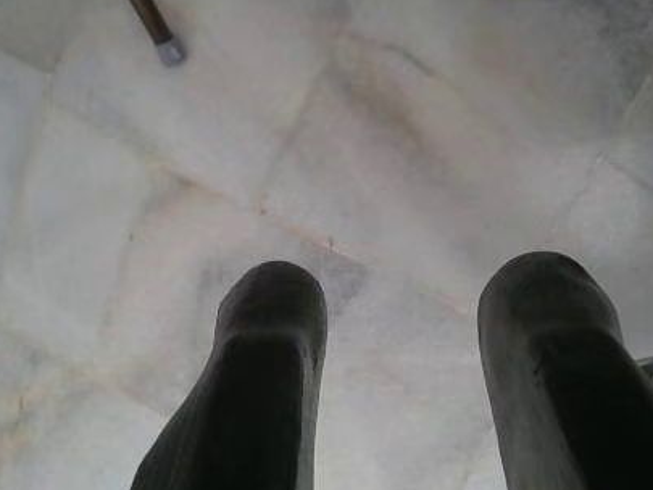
### From where this photo was taken, how far away is the surface at [107, 79]? Use cm.
69.0 cm

### From where this photo was taken, how far away is the surface at [518, 199]? Use cm.
59.1 cm

### From where this photo was taken, how far away is the surface at [118, 244]? Use cm.
69.8 cm

### From where this photo was taken, how far away is the floor at [481, 74]? Use cm.
59.4 cm

